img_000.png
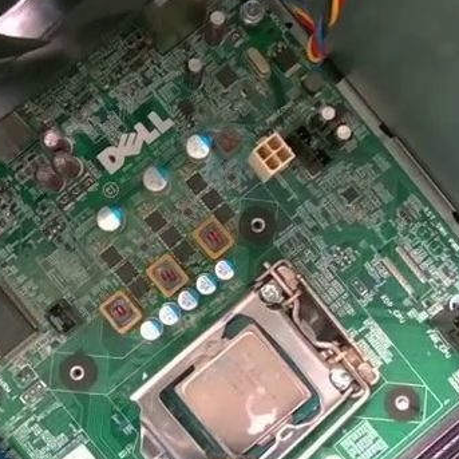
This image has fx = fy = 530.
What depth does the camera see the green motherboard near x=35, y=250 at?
16.5 centimeters

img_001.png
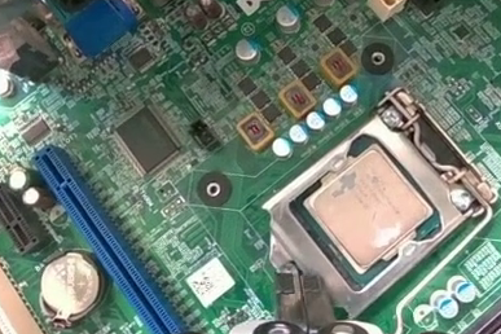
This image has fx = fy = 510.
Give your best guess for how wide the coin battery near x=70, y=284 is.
2.3 centimeters

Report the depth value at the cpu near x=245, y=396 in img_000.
16.0 centimeters

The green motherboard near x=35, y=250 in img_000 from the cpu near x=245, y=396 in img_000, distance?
7.9 centimeters

